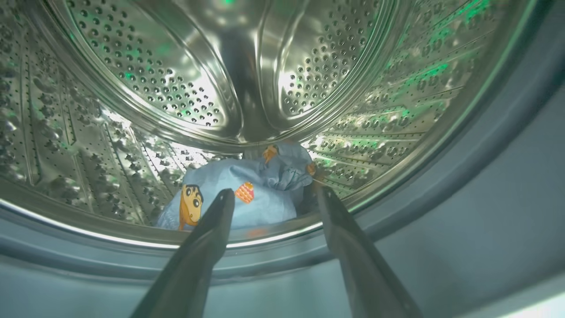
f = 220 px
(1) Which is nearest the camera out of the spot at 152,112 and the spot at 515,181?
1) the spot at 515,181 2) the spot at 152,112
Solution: 1
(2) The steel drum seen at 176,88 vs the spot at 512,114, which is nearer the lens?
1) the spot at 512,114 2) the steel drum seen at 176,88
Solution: 1
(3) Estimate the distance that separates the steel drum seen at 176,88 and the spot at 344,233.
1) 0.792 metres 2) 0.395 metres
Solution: 2
